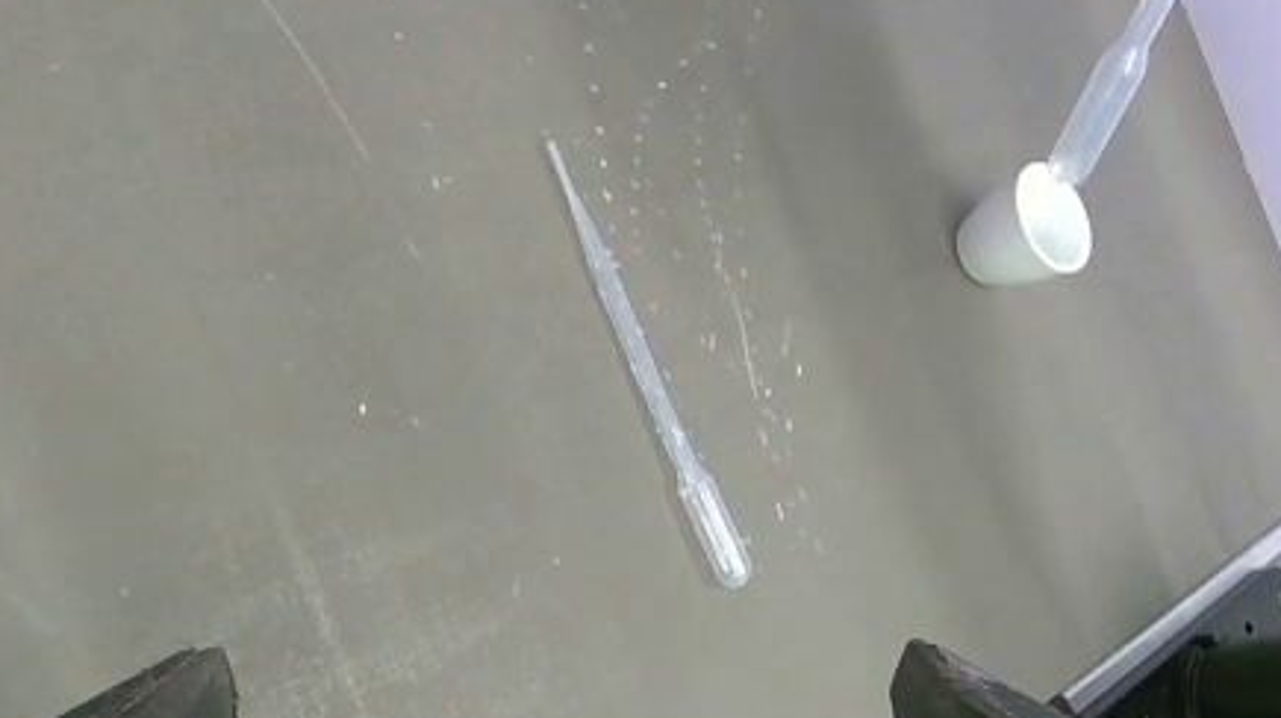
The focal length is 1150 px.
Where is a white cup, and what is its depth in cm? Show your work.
Pixel: (1029, 230)
Opposite edges: (974, 277), (1080, 197)
Apparent size = sqrt((1080 - 974)^2 + (277 - 197)^2) = 133 px
Actual size ≈ 5.2 cm
Distance = focal length * actual size / apparent size = 1150 * 5.2 / 133 = 45.0 cm
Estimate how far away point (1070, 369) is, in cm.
50.3
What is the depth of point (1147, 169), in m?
0.571
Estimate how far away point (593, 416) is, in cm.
36.4
